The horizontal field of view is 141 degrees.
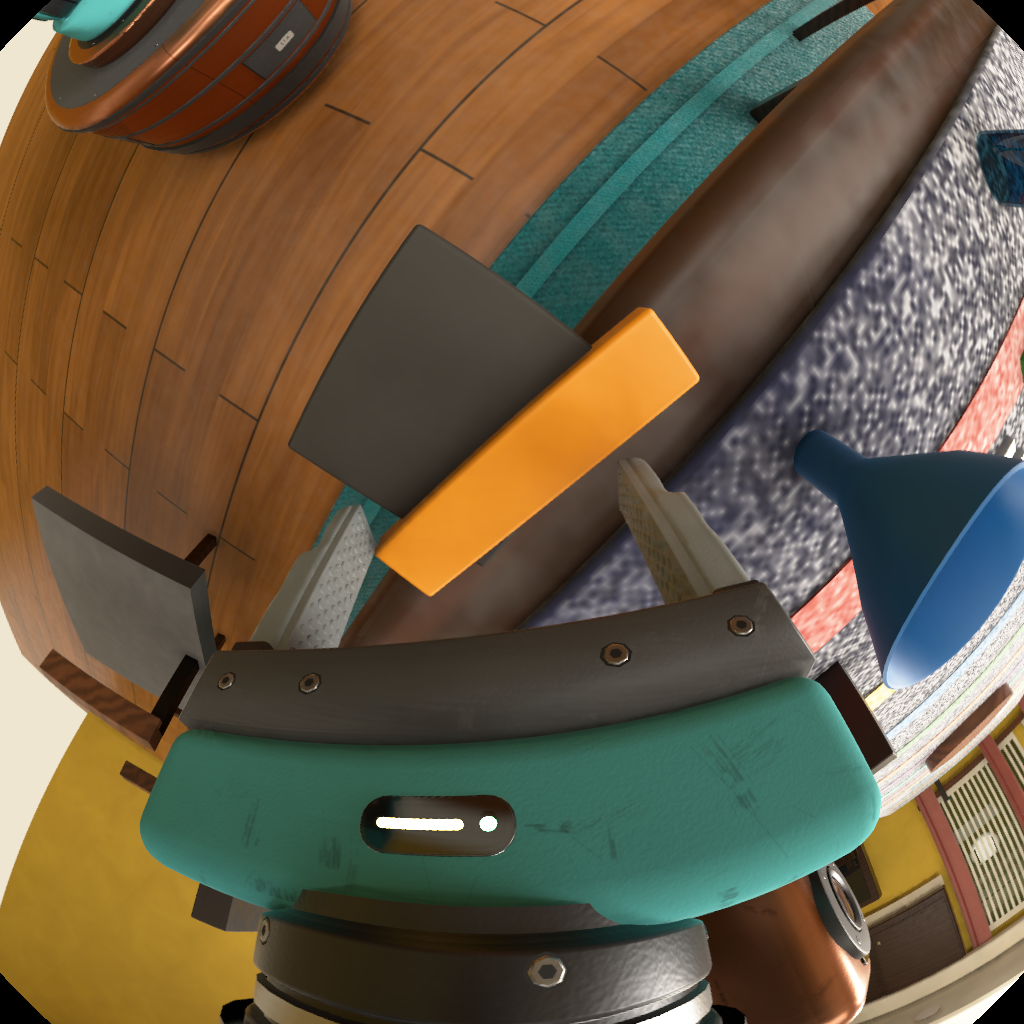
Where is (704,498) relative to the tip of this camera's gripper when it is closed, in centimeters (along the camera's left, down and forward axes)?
(-10.5, -0.4, 4.0)

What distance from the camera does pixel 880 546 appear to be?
100 mm

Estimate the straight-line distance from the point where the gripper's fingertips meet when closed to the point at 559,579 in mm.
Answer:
94

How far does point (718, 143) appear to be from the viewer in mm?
583

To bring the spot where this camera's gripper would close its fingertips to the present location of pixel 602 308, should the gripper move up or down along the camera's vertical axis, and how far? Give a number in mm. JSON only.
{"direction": "up", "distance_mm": 93}

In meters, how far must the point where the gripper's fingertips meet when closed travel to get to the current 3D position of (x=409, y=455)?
0.035

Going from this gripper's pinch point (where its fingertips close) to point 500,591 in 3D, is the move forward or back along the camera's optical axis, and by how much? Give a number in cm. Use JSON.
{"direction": "forward", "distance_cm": 8.1}

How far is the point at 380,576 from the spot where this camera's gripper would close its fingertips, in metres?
1.062

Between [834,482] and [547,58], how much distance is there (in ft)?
3.380

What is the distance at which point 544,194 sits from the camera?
686mm

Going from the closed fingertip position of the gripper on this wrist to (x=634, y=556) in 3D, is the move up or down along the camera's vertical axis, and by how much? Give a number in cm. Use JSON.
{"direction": "down", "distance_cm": 2.6}

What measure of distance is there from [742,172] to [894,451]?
0.608ft

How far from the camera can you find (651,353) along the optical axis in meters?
0.117

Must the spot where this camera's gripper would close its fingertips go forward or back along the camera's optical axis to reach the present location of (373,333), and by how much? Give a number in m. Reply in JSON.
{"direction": "back", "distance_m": 0.035}

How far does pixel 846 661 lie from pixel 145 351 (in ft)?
5.054

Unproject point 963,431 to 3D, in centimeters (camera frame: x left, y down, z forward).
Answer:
(-32.3, -5.8, 16.5)

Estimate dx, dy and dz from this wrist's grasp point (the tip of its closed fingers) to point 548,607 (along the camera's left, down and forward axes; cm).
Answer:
(-2.9, 5.6, 7.5)

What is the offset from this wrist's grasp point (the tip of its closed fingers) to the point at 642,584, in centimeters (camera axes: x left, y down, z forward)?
(-8.0, 4.2, 6.6)

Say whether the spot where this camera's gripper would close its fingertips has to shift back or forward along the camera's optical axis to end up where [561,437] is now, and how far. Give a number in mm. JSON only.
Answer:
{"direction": "back", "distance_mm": 22}

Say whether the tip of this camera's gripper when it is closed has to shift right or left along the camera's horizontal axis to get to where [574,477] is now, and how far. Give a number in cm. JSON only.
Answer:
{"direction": "right", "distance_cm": 2.9}
